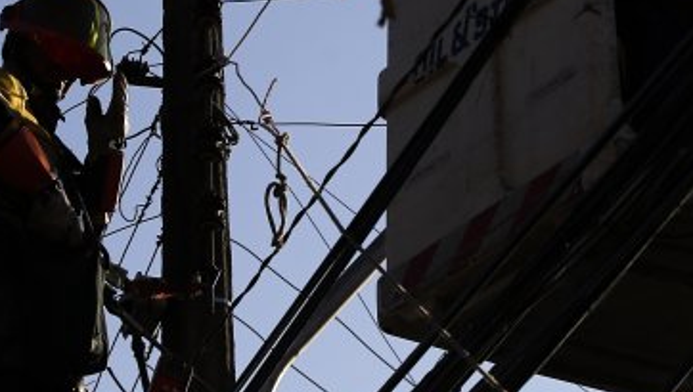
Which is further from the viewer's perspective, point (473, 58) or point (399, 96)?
point (399, 96)

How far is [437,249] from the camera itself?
7.40 meters

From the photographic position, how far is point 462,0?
7318mm

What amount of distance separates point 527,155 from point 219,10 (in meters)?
2.72

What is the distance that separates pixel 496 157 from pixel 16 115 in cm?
142

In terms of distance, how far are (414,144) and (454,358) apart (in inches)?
22.3

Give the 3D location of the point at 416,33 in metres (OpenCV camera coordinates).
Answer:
(0.21, -0.49, 7.77)

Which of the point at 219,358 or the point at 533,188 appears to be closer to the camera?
the point at 533,188

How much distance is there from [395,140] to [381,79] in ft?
0.76

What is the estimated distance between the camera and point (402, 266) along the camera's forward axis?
7553 mm

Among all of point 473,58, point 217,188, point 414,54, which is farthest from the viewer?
point 217,188

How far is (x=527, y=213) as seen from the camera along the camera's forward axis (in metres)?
6.95

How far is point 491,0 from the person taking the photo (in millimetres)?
7415

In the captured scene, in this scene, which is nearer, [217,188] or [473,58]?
[473,58]

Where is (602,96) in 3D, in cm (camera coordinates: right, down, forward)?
(67, -26, 685)

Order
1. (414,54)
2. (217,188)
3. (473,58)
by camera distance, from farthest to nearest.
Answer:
(217,188) > (414,54) > (473,58)

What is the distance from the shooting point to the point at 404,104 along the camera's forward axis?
306 inches

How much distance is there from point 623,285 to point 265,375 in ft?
4.57

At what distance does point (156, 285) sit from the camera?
8.70 metres

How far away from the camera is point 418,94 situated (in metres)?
7.69

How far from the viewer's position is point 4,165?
294 inches

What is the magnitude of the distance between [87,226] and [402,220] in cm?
97

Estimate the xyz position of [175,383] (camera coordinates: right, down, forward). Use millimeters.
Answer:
(-521, 571, 7948)
